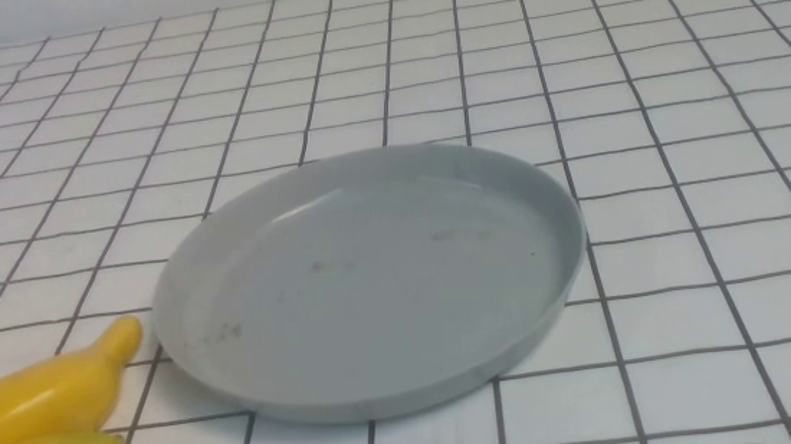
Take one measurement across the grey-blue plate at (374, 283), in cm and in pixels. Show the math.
Real span ≈ 18.7 cm
Edge pixels: (154, 335), (585, 236)
Apparent span = √((585 − 154)² + (335 − 236)²) = 442 px
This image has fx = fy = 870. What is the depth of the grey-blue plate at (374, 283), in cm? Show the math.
Depth = focal length × real span / apparent span = 870 × 18.7 / 442 = 36.8 cm
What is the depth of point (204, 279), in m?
0.41
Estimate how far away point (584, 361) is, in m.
0.34
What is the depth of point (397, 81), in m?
0.57
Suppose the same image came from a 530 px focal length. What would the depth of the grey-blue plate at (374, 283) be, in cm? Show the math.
Depth = focal length × real span / apparent span = 530 × 18.7 / 442 = 22.4 cm
